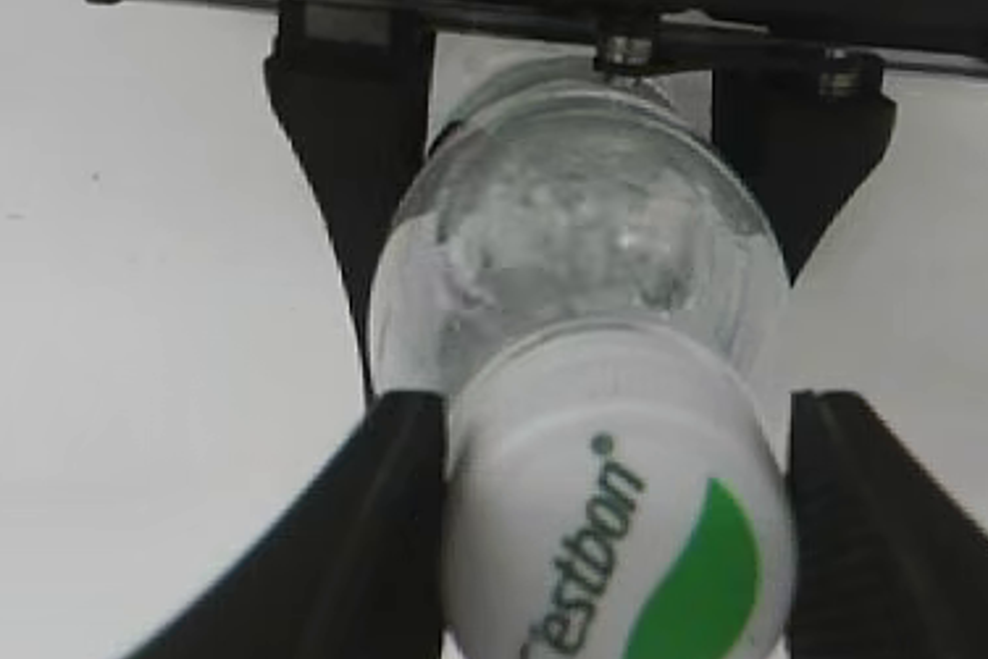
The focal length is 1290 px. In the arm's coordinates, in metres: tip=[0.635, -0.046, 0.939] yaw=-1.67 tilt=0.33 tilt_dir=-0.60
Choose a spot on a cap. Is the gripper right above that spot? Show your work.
Cap: pixel (624, 550)
Going straight down, the gripper lands at: (621, 490)
Error right in the picture ≈ -0.004 m
Error up in the picture ≈ 0.004 m
Picture right, in the arm's axes = (cos(yaw), sin(yaw)) = (cos(-1.67), sin(-1.67)) = (-0.099, -0.995)
Picture up, in the arm's axes = (-sin(yaw), cos(yaw)) = (0.995, -0.099)
Move = error right · picture right + error up · picture up = -0.004 · (-0.099, -0.995) + 0.004 · (0.995, -0.099) = (0.004, 0.004) m
New position = tip + move = (0.635, -0.046) + (0.004, 0.004) = (0.639, -0.042) m
Distance to move = √(0.004² + 0.004²) = 0.006 m
Lined up (within 0.02 m)? 0.006 < 0.02, so yes
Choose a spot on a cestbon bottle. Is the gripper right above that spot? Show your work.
Cestbon bottle: pixel (579, 240)
Going straight down, the gripper lands at: (621, 490)
Error right in the picture ≈ 0.001 m
Error up in the picture ≈ 0.018 m
Picture right, in the arm's axes = (cos(yaw), sin(yaw)) = (cos(-1.67), sin(-1.67)) = (-0.099, -0.995)
Picture up, in the arm's axes = (-sin(yaw), cos(yaw)) = (0.995, -0.099)
Move = error right · picture right + error up · picture up = 0.001 · (-0.099, -0.995) + 0.018 · (0.995, -0.099) = (0.018, -0.003) m
New position = tip + move = (0.635, -0.046) + (0.018, -0.003) = (0.653, -0.049) m
Distance to move = √(0.018² + (-0.003)²) = 0.018 m
Lined up (within 0.02 m)? 0.018 < 0.02, so yes
